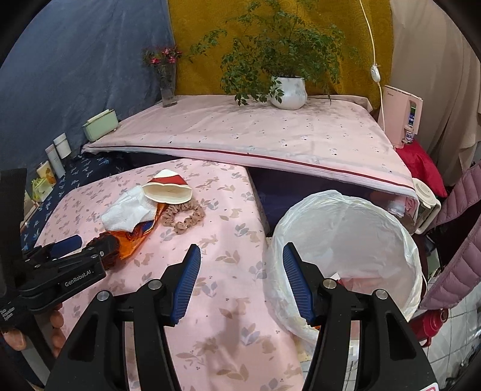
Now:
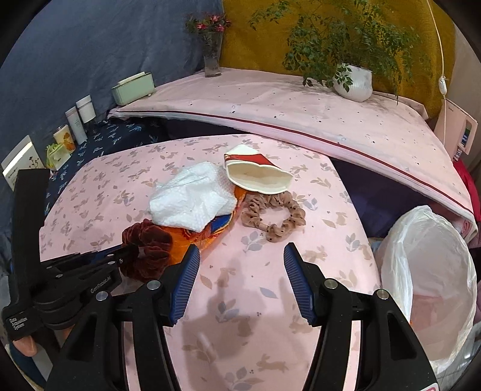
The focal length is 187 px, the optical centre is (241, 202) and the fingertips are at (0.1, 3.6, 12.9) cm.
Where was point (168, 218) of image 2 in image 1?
[113, 225]
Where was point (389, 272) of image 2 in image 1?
[270, 249]
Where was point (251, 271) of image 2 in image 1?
[163, 254]
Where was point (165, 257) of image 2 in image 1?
[116, 253]
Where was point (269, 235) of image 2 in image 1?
[176, 229]
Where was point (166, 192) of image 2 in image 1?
[110, 209]
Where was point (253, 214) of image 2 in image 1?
[168, 217]
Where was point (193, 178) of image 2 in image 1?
[128, 198]
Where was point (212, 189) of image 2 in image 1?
[140, 204]
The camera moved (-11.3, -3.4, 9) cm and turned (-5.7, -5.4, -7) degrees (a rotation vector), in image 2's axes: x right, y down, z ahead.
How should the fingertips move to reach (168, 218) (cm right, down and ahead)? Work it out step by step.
Match in image 1: (113, 225)
Lens distortion: too large to triangulate
Estimated depth ~ 18.3 cm
Right of the camera ~ -7.6 cm
Down from the camera ~ 1.6 cm
Offset = (right, down, depth) - fingertips = (-7.6, 1.6, 18.3) - (0.1, 3.6, 12.9) = (-7.7, -2.0, 5.4) cm
Is that point where the fingertips would close? no
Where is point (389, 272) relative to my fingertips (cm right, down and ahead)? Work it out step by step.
Match in image 1: (270, 249)
Lens distortion: too large to triangulate
Estimated depth ~ 14.8 cm
Right of the camera ~ 16.5 cm
Down from the camera ~ 7.8 cm
Offset = (right, down, depth) - fingertips = (16.5, 7.8, 14.8) - (0.1, 3.6, 12.9) = (16.4, 4.2, 1.9) cm
Is that point where the fingertips would close? no
